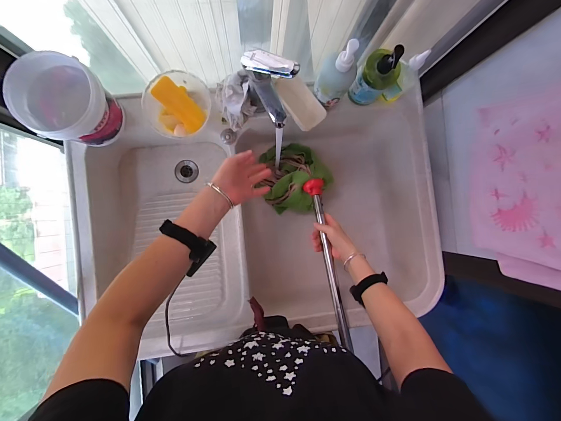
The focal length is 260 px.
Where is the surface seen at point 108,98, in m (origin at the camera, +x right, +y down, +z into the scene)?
(-0.346, -0.225, 0.527)

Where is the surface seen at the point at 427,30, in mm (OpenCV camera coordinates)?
(404, -492, 717)

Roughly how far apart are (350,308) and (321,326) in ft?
0.269

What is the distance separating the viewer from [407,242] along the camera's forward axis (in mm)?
711

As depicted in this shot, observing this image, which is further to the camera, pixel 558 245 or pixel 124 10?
pixel 124 10

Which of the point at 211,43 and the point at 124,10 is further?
the point at 211,43

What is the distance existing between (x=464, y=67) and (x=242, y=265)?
27.54 inches

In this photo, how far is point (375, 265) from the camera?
83.5cm

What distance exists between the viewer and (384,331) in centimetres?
44.0

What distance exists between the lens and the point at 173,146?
2.379 ft

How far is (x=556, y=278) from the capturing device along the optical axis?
435mm

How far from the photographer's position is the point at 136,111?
60.8cm

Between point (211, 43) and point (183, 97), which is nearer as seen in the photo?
point (183, 97)

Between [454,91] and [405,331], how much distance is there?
58.6 centimetres

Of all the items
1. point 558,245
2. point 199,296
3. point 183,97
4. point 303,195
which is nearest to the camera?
point 558,245

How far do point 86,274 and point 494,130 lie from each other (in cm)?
90.4

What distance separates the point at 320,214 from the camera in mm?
672

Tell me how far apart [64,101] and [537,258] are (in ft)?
3.238

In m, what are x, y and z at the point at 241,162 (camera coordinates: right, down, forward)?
(-0.071, -0.089, 0.479)

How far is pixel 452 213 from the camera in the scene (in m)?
0.689

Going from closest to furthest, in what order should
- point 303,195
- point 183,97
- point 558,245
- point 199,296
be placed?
point 558,245
point 183,97
point 199,296
point 303,195

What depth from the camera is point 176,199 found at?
728mm

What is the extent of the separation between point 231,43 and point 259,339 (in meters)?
0.759
